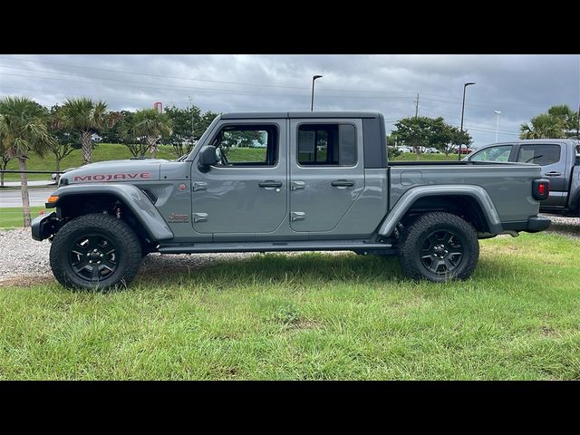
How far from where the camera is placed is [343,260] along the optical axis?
5.96 metres

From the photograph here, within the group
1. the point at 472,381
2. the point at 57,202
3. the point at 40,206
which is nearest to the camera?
the point at 472,381

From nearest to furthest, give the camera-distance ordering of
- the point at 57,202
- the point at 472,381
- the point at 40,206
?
the point at 472,381, the point at 57,202, the point at 40,206

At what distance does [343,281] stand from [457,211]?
1540 millimetres

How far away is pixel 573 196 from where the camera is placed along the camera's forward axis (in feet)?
27.5

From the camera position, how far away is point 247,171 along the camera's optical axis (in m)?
4.65

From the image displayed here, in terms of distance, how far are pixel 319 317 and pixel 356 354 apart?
0.74 m

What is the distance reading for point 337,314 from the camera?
3.90 metres

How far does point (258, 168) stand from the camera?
185 inches

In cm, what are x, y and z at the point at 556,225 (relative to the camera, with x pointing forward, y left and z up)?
(996, -600, -17)

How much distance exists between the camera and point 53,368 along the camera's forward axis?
9.86ft

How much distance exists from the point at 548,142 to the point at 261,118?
6834 millimetres

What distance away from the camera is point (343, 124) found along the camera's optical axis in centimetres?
484

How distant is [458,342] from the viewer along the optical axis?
11.3 feet

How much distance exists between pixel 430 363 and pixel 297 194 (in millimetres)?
2205

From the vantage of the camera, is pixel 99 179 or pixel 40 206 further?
pixel 40 206

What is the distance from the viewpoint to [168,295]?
4496 millimetres

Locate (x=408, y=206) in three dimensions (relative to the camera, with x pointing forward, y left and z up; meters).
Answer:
(4.65, -1.24, 0.12)

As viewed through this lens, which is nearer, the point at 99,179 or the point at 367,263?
the point at 99,179

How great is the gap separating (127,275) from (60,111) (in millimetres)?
14980

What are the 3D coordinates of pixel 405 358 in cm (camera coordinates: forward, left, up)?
(319, -83, -101)

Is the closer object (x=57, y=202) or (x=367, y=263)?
(x=57, y=202)

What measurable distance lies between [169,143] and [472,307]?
3420 centimetres
